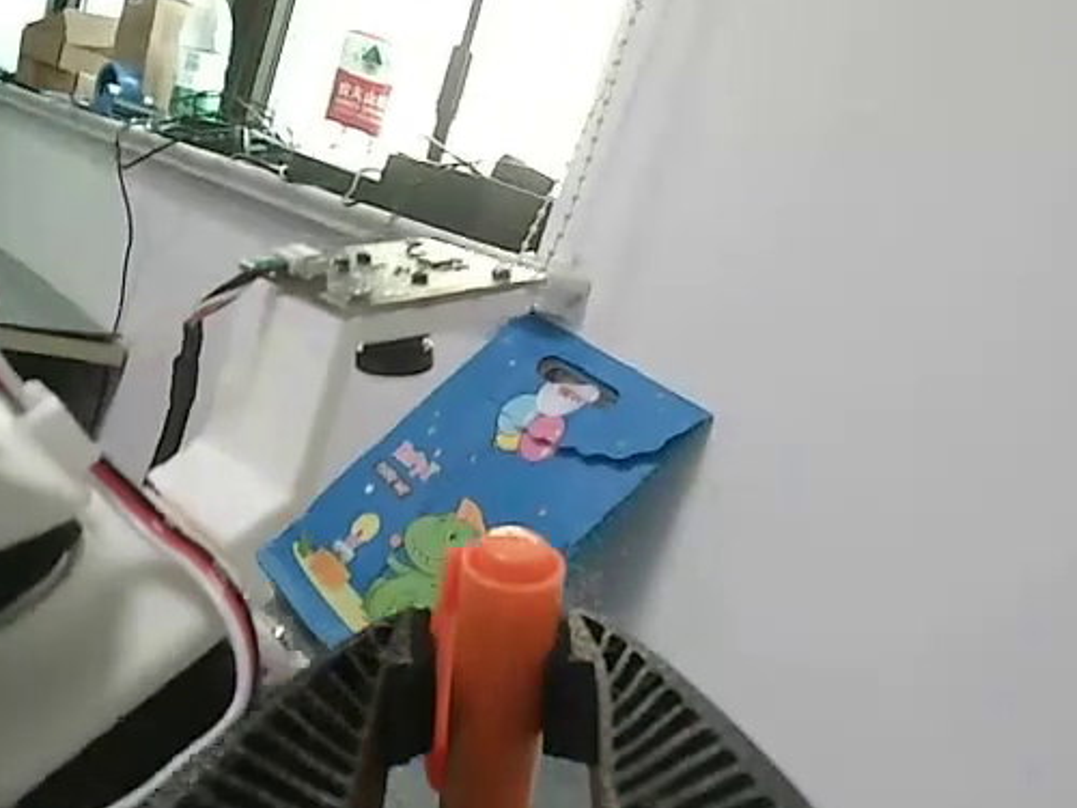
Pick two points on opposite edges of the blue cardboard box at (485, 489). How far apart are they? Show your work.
Actual span: about 26.1 cm
Edges: (320, 639), (623, 364)
Span in pixels = sqrt((623 - 320)^2 + (639 - 364)^2) = 409 px
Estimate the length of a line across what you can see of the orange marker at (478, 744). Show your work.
Actual span: about 1.4 cm
Edges: (435, 738), (539, 753)
Span in pixels = sqrt((539 - 435)^2 + (753 - 738)^2) = 105 px
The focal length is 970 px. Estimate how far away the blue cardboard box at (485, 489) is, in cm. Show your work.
Depth = focal length * actual span / span in pixels = 970 * 26.1 / 409 = 61.9 cm
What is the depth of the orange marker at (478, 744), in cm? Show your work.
Depth = focal length * actual span / span in pixels = 970 * 1.4 / 105 = 12.9 cm
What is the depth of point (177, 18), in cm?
142.2
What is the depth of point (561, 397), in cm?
64.6
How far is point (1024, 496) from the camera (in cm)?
47.0
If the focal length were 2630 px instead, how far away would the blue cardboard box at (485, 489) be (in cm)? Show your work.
Depth = focal length * actual span / span in pixels = 2630 * 26.1 / 409 = 167.8 cm
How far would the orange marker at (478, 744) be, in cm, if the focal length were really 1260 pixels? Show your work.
Depth = focal length * actual span / span in pixels = 1260 * 1.4 / 105 = 16.8 cm
